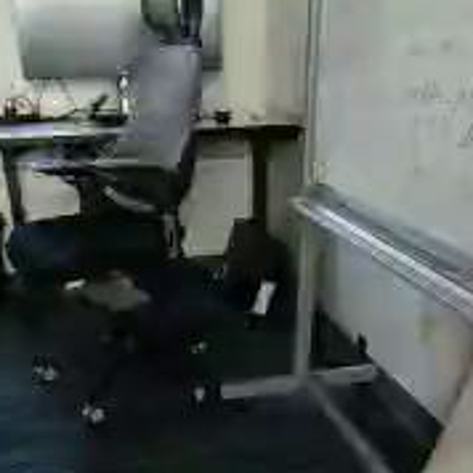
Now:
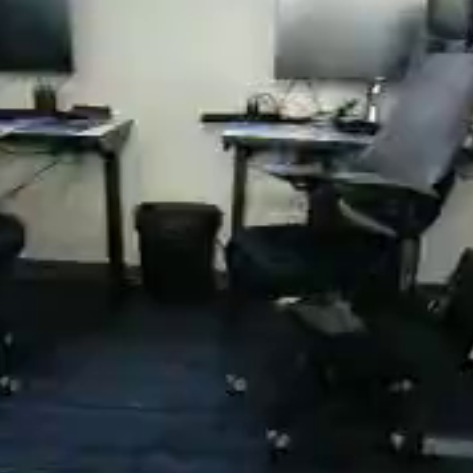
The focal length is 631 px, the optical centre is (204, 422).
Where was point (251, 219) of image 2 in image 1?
[30, 216]
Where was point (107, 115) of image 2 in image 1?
out of view
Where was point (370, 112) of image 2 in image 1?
[122, 105]
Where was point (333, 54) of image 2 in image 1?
[76, 53]
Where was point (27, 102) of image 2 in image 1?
out of view
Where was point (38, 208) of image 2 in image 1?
out of view
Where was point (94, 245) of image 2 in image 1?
out of view
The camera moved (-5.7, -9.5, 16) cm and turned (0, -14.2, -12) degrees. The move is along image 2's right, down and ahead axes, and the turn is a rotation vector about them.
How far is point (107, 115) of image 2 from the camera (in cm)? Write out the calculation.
In image 1: out of view, so can't triangulate
Depth by eye ≈ 266.5 cm
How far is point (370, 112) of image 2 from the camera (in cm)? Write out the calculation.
In image 1: (122, 105)
Lens distortion: small
Corrected for the turn = (122, 105) rotated by (0, 14.2, 12) degrees = (347, 108)
Disparity in x = 347 − 370 = -23 px
Pixels from centre = 347 − 204 = 143 px
Depth = (focal length × move right − pixels from centre × move ahead) ÷ disparity = (631 × (-5.7) − 143 × 16) ÷ (-23) = (-3596.7 − 2288) ÷ (-23) = -5884.7 ÷ (-23) = 255.9 cm
